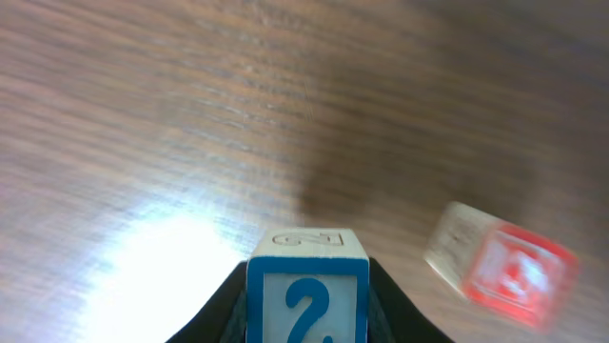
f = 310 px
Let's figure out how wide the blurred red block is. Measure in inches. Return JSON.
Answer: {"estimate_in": 1.2}
